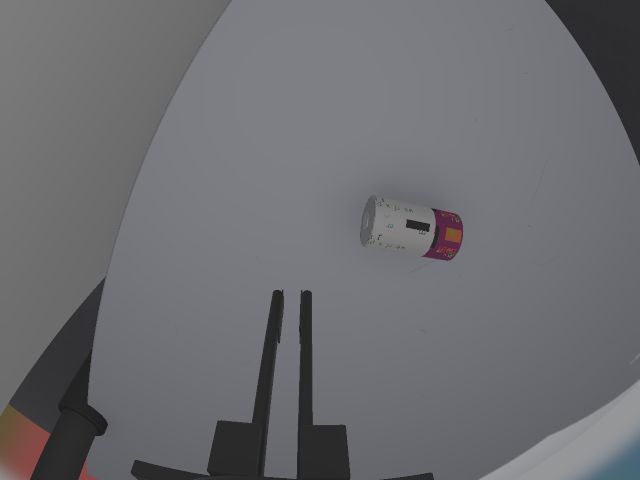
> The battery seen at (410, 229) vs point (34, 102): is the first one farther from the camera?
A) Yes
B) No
B
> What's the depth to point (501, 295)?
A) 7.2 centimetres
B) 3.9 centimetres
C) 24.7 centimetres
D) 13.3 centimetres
C
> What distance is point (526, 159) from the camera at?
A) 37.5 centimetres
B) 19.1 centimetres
B
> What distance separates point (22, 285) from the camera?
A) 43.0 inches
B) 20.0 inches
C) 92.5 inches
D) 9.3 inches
B
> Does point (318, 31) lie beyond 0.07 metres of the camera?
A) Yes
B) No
A
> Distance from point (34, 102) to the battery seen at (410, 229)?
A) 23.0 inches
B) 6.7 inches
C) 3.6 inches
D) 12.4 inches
A
